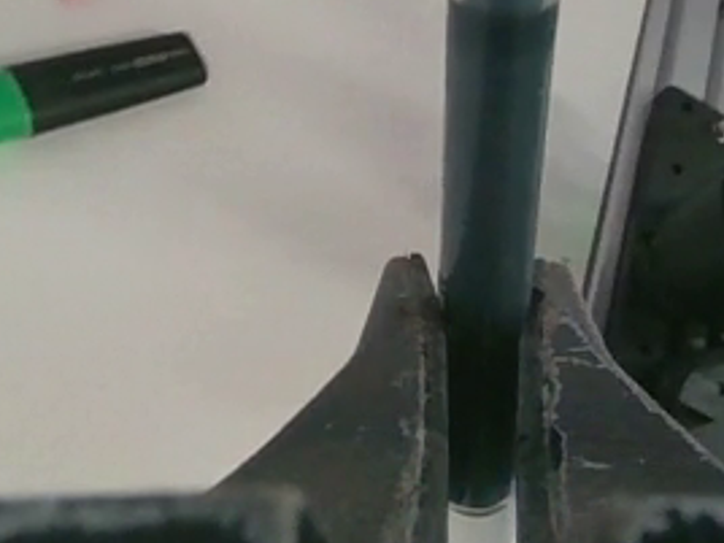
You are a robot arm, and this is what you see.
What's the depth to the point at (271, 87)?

18.8 inches

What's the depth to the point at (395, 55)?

20.1 inches

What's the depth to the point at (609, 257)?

20.1 inches

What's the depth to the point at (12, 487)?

15.0 inches

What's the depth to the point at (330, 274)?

17.9 inches

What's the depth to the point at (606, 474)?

3.2 inches

